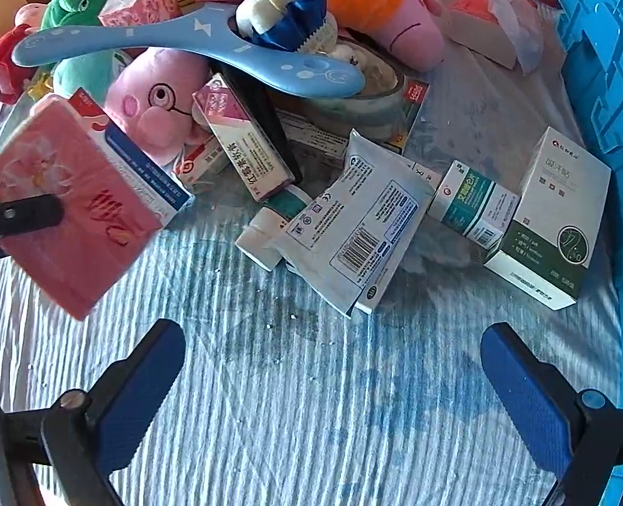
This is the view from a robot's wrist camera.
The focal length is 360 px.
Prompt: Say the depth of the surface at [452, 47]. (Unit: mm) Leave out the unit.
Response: 331

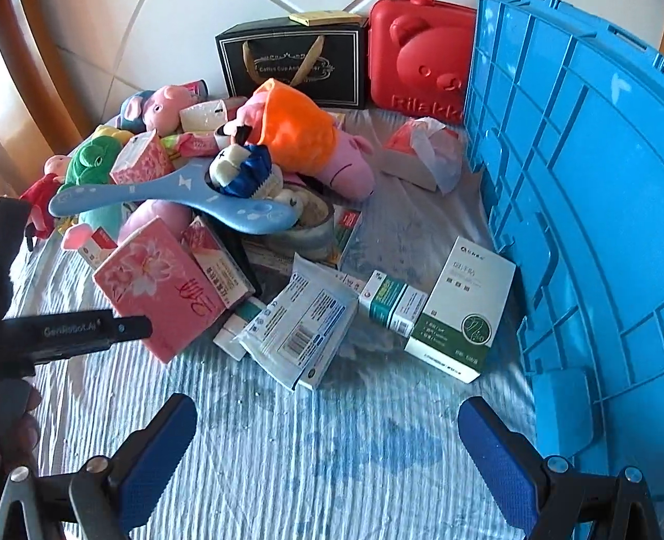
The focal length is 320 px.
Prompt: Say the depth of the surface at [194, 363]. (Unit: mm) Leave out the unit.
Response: 303

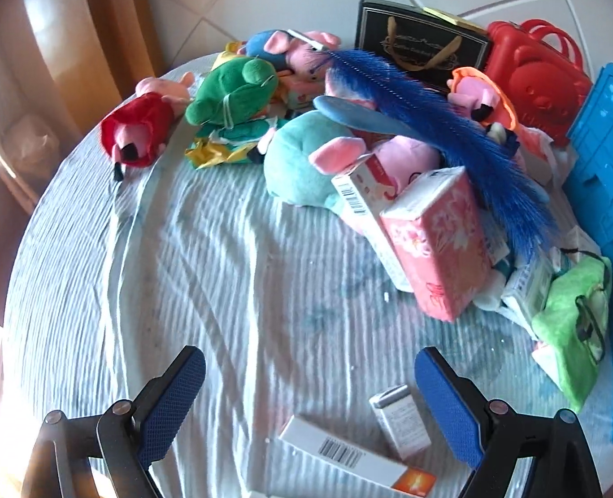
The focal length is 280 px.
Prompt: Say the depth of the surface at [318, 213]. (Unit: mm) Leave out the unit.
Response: 324

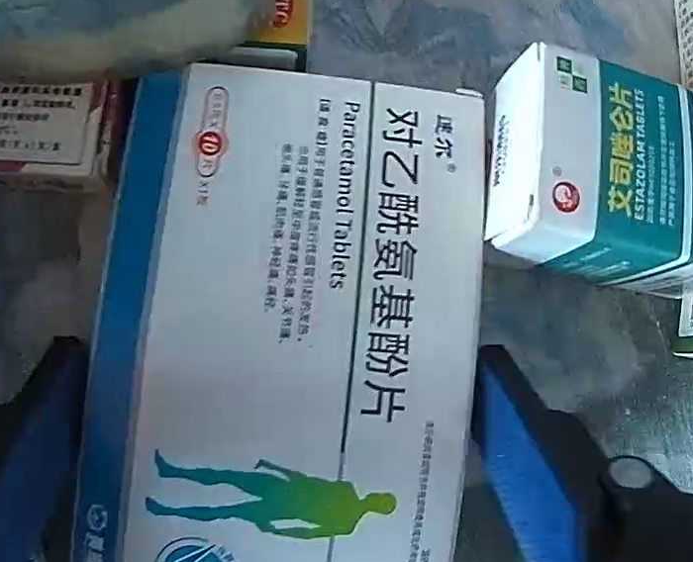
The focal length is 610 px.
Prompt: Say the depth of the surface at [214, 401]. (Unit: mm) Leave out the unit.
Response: 104

